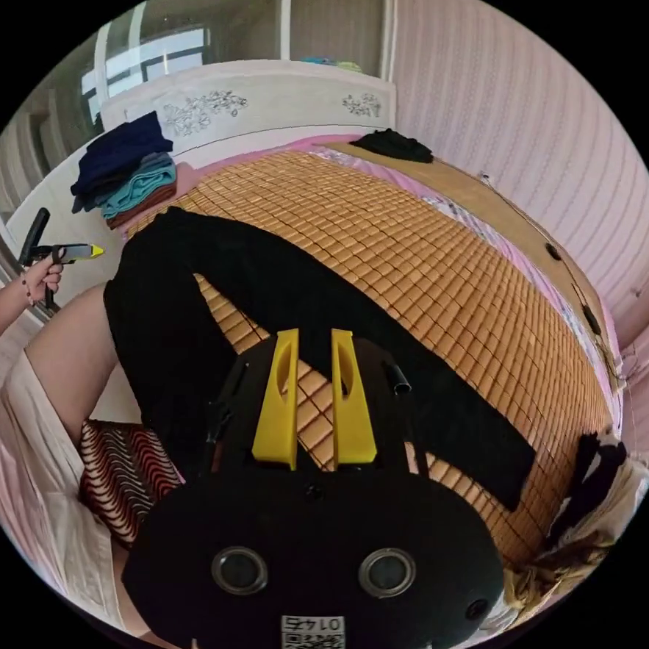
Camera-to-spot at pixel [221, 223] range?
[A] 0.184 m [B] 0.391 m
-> B
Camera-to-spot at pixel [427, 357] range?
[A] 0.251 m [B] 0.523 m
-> A
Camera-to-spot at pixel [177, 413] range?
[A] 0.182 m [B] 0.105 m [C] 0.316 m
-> A
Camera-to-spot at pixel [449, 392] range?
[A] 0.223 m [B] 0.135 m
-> A
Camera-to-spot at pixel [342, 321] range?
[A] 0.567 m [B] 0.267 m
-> B
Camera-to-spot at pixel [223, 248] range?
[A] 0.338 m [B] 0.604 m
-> A
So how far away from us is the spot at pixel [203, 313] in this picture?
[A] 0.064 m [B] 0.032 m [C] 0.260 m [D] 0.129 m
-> C
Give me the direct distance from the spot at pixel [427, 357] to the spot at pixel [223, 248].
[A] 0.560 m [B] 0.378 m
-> B
